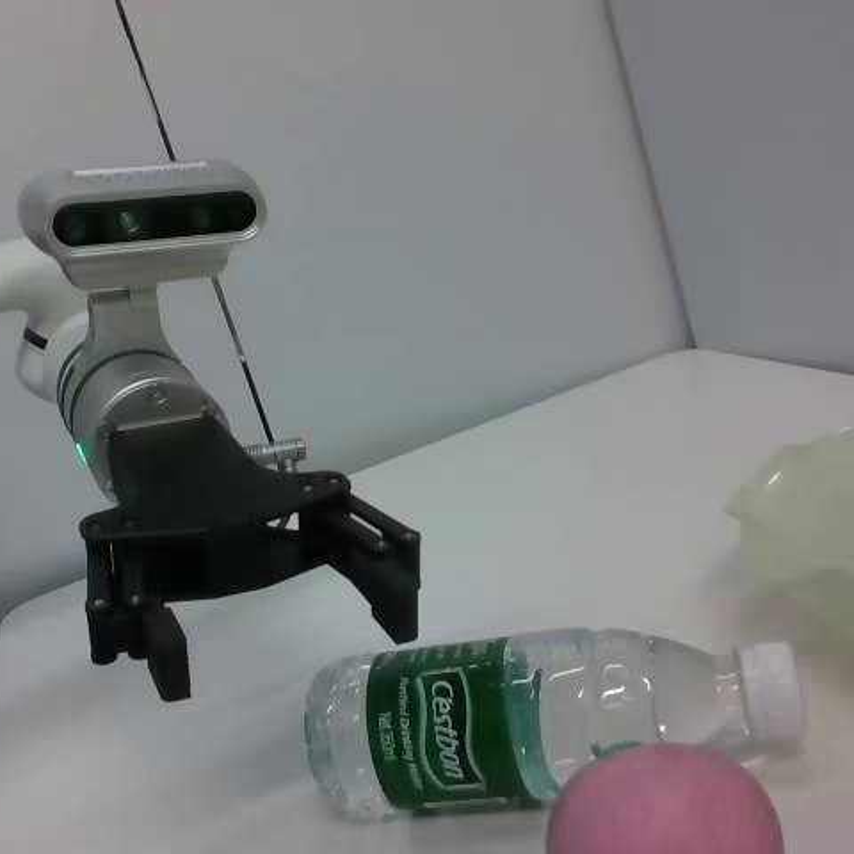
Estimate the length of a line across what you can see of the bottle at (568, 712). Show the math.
Actual size ≈ 17.6 cm
Edges: (309, 746), (797, 683)
Size in pixels = √((797 - 309)² + (746 - 683)²) = 492 px
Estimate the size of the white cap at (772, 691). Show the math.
Actual size ≈ 3.7 cm
Edges: (763, 642), (783, 747)
Size in pixels = √((783 - 763)² + (747 - 642)²) = 107 px
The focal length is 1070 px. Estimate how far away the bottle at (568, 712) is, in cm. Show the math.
Distance from the camera = focal length · actual size / size in pixels = 1070 · 17.6 / 492 = 38.3 cm
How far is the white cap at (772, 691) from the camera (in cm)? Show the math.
Distance from the camera = focal length · actual size / size in pixels = 1070 · 3.7 / 107 = 37.0 cm
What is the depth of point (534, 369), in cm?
91.6
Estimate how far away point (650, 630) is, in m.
0.502
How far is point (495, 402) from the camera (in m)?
0.918
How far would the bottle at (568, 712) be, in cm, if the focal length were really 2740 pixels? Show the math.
Distance from the camera = focal length · actual size / size in pixels = 2740 · 17.6 / 492 = 98.0 cm
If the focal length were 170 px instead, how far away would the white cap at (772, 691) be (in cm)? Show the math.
Distance from the camera = focal length · actual size / size in pixels = 170 · 3.7 / 107 = 5.9 cm
